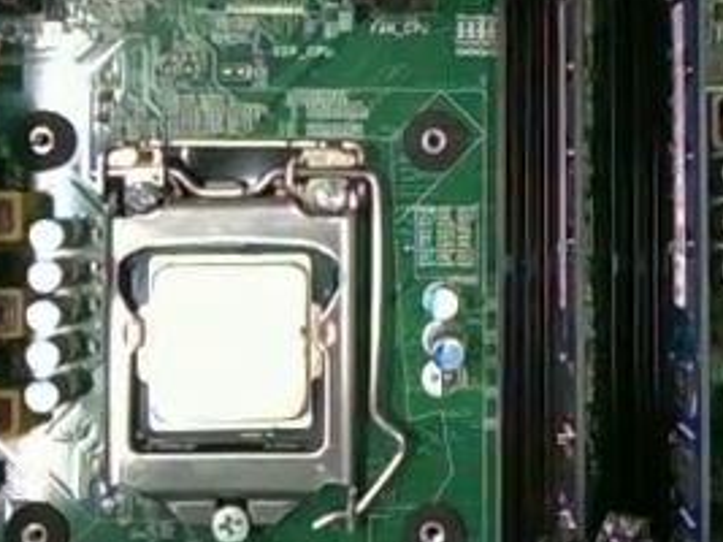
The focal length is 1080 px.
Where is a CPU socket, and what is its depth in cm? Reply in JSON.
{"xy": [242, 334], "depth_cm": 20.0}
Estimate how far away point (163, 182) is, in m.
0.20
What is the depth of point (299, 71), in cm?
20.9
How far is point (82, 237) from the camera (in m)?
0.20
